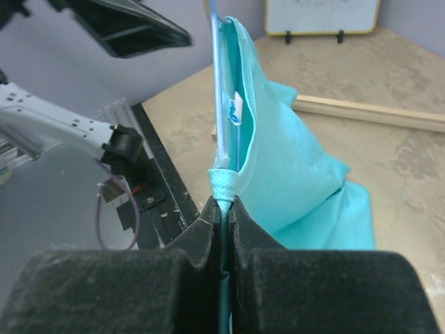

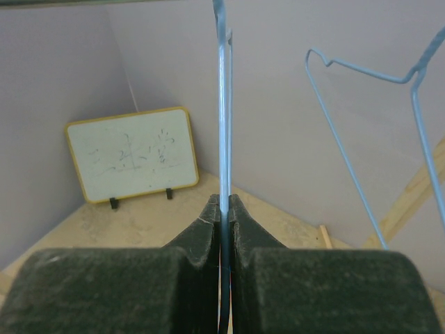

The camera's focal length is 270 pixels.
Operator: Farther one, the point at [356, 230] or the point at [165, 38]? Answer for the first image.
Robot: The point at [356, 230] is more distant.
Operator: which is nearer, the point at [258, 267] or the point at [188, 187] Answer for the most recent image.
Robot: That would be the point at [258, 267].
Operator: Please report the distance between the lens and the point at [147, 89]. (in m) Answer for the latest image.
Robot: The camera is 0.741 m from the point at [147, 89].
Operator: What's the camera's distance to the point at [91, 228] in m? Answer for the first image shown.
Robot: The point at [91, 228] sits about 0.619 m away.
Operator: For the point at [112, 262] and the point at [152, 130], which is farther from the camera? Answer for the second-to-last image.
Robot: It would be the point at [152, 130].
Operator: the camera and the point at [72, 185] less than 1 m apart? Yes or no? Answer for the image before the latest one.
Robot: Yes.
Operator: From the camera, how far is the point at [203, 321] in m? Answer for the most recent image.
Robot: I'd estimate 0.063 m.
